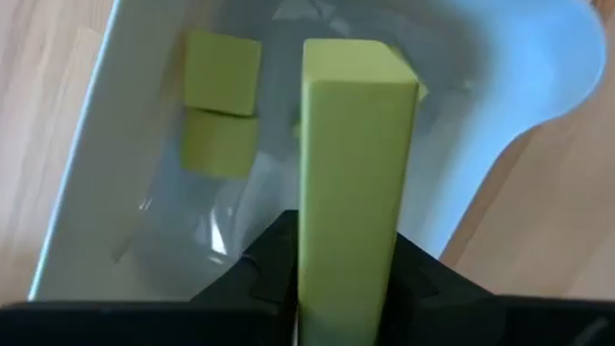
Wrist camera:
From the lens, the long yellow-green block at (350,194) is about 59 mm away.
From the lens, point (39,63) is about 171 mm away.
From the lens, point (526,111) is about 142 mm away.
